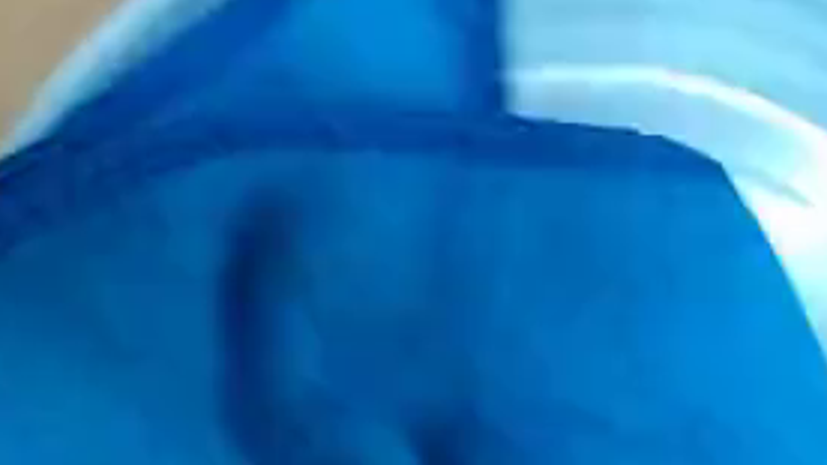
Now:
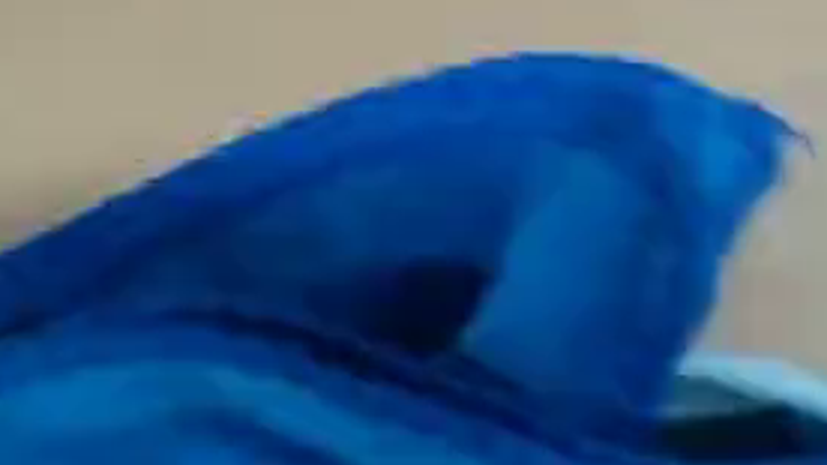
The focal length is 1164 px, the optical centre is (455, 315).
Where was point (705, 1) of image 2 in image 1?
out of view
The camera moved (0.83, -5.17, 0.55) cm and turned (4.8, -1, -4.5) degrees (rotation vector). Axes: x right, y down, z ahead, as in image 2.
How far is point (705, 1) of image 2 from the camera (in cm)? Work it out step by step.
Match in image 1: out of view, so can't triangulate
Depth by eye ≈ 16.8 cm
